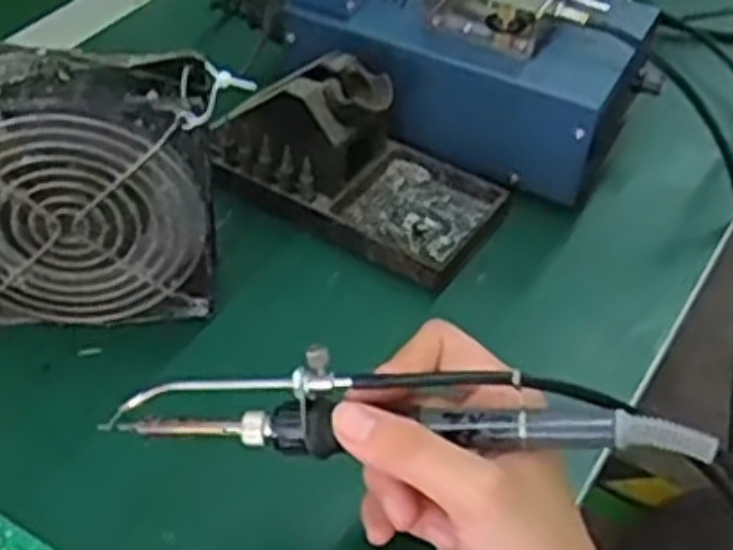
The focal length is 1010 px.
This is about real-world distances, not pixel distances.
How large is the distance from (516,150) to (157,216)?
200 millimetres

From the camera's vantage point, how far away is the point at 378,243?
50.1cm

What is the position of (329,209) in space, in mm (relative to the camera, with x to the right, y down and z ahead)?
(-19, -33, 514)

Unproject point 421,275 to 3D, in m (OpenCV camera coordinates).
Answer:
(0.027, 0.000, 0.493)

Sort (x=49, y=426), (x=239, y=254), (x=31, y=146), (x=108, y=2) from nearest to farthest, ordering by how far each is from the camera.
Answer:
(x=31, y=146)
(x=49, y=426)
(x=239, y=254)
(x=108, y=2)

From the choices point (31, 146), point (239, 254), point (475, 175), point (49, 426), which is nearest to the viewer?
point (31, 146)

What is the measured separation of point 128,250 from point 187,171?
4.8 cm

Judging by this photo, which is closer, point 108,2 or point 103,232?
point 103,232

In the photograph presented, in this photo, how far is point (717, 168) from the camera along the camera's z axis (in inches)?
21.75

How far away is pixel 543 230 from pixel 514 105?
6.7 centimetres

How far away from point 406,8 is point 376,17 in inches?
0.71

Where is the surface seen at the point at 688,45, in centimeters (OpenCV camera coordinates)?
(20.6, -14.7, 65.6)

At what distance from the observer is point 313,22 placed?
1.768 ft

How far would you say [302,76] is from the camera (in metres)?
0.504

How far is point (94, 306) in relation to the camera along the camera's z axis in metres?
0.458

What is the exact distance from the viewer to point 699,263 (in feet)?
1.947

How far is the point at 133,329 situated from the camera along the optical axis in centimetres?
46.5

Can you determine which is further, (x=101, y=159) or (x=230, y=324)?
(x=230, y=324)

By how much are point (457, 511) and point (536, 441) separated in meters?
0.037

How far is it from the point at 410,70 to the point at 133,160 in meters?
0.185

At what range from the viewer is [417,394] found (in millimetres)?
347

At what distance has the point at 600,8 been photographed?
0.535 meters

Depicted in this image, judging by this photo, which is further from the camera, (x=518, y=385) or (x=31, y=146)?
(x=31, y=146)
